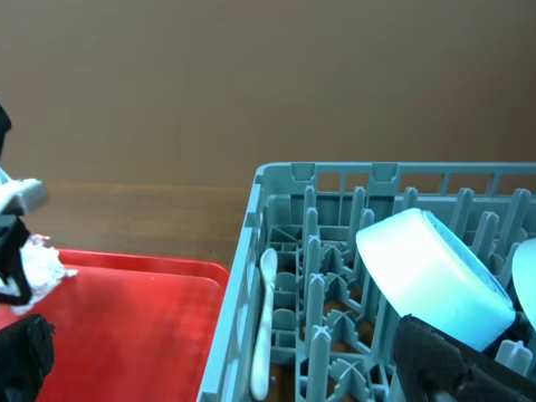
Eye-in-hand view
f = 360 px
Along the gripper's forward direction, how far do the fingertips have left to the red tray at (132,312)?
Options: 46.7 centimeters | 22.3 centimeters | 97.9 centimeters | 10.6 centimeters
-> 22.3 centimeters
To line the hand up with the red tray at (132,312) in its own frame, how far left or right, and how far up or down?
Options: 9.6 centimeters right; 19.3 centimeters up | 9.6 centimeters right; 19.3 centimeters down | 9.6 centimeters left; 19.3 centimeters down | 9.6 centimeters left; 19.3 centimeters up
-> 9.6 centimeters left; 19.3 centimeters down
